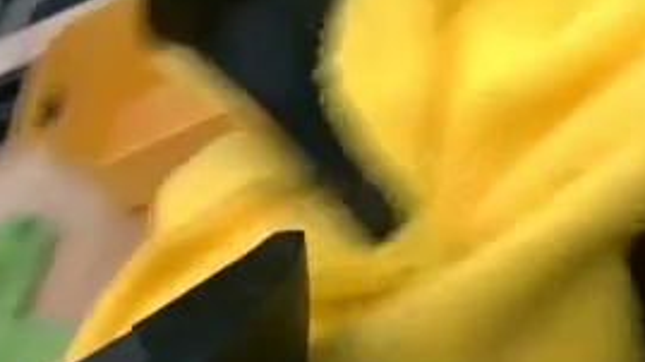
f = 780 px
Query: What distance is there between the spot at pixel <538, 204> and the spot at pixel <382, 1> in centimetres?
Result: About 4.0 cm.
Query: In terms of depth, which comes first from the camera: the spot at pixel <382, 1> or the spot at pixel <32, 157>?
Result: Looks like the spot at pixel <382, 1>.
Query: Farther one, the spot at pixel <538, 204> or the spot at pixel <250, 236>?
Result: It would be the spot at pixel <250, 236>.
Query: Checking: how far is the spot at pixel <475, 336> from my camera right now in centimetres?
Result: Estimated at 9.9 cm.
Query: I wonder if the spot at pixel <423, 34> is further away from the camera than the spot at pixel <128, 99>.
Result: No.
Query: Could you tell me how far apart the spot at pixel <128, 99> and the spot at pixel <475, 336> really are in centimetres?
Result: About 52.7 cm apart.
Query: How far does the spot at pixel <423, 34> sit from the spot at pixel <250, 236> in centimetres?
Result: They're about 4.7 cm apart.
